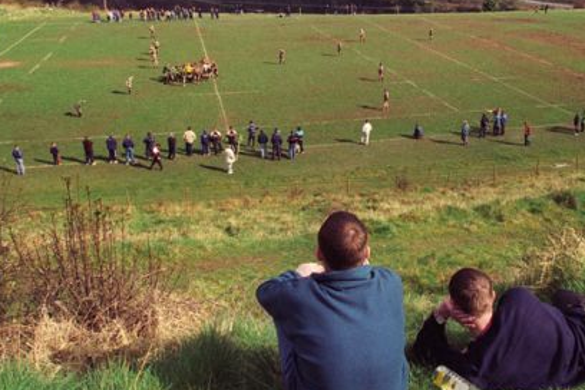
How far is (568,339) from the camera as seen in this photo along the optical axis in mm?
4467

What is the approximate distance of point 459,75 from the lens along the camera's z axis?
3726 centimetres

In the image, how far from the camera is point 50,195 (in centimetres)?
2091

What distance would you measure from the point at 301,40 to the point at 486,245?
37.6m

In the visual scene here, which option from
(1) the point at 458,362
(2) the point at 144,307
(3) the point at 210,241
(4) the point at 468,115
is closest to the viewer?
(1) the point at 458,362

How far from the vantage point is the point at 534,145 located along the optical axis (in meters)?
25.5

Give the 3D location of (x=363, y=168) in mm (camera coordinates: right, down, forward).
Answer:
(2776, -1037, 23125)

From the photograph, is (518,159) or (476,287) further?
(518,159)

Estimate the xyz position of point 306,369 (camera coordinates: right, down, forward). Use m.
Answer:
(0.09, 1.12, 3.91)

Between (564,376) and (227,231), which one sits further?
(227,231)

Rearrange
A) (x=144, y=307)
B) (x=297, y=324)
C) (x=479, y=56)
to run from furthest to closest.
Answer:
1. (x=479, y=56)
2. (x=144, y=307)
3. (x=297, y=324)

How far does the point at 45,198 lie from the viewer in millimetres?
20603

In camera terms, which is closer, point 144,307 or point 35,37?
point 144,307

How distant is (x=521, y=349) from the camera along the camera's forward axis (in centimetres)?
440

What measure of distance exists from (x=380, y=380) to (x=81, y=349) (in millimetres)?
3222

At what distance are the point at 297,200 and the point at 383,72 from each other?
20510 millimetres

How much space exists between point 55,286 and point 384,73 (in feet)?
107

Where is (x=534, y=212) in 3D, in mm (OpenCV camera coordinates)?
(6821, 513, 16438)

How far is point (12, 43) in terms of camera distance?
4742 cm

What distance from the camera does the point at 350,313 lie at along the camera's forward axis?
3.82 metres

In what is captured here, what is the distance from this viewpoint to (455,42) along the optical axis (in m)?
48.2

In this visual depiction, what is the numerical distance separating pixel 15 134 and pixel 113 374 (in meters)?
25.5

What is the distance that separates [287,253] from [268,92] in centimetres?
2089
